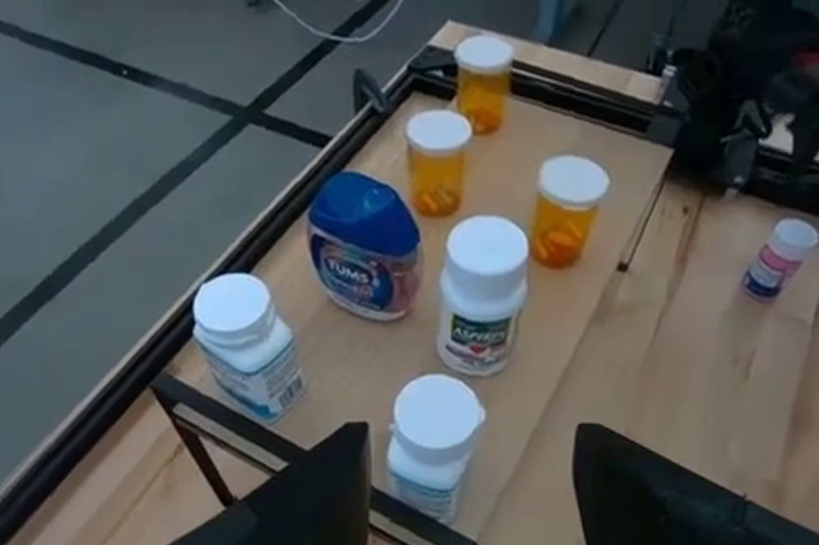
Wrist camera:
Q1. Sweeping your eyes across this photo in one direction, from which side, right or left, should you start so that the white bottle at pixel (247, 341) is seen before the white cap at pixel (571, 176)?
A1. left

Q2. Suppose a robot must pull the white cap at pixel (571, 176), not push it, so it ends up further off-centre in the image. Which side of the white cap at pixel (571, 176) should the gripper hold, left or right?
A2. right

